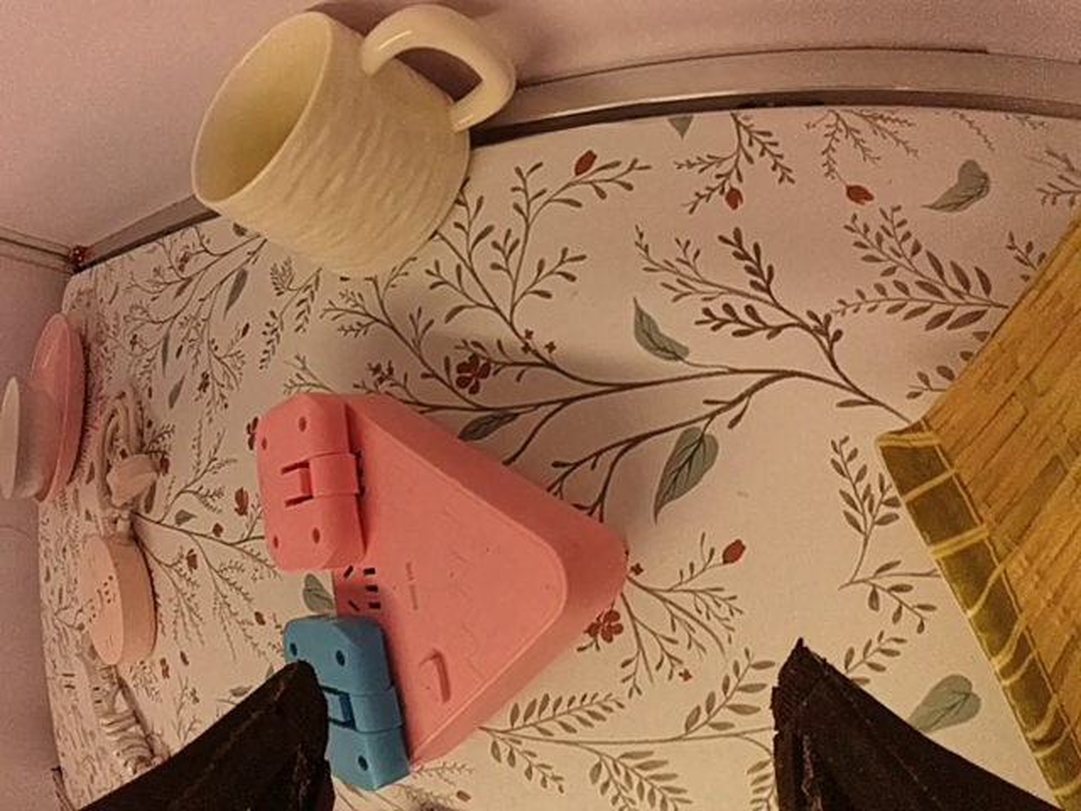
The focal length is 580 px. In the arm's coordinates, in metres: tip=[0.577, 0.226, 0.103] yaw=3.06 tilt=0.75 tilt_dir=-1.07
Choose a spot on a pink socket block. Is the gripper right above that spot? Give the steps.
Pink socket block: pixel (482, 575)
Going straight down, the gripper lands at: (683, 604)
Offset right in the image ≈ -0.046 m
Offset up in the image ≈ 0.014 m
Image right, in the arm's axes = (cos(yaw), sin(yaw)) = (cos(3.06), sin(3.06)) = (-0.997, 0.082)
Image up, in the arm's axes = (-sin(yaw), cos(yaw)) = (-0.082, -0.997)
Move = offset right × image right + offset up × image up = -0.046 × (-0.997, 0.082) + 0.014 × (-0.082, -0.997) = (0.045, -0.018) m
New position = tip + move = (0.577, 0.226) + (0.045, -0.018) = (0.622, 0.208) m
Length of the move = √(0.045² + (-0.018)²) = 0.048 m
Lined up (within 0.02 m)? 0.048 ≥ 0.02, so no
